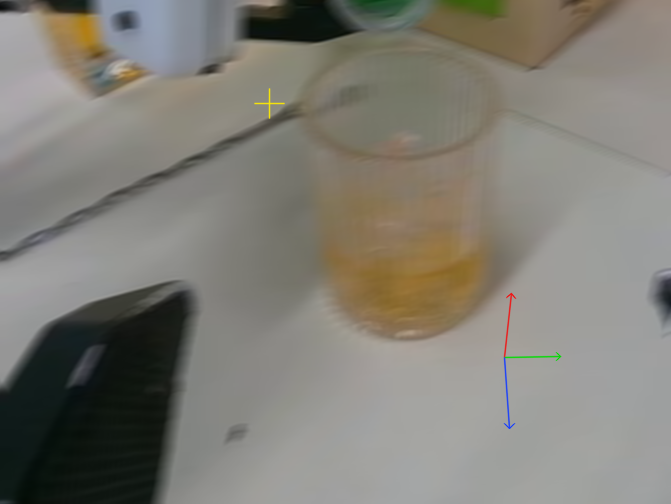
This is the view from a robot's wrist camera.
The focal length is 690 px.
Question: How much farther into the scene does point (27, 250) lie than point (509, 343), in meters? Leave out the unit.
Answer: 0.058

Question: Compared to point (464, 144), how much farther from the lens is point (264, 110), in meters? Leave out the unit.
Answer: 0.182

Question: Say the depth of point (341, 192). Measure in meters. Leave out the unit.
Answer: 0.233

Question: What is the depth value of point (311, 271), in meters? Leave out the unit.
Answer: 0.316

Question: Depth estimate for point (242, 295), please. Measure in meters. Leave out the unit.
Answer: 0.309

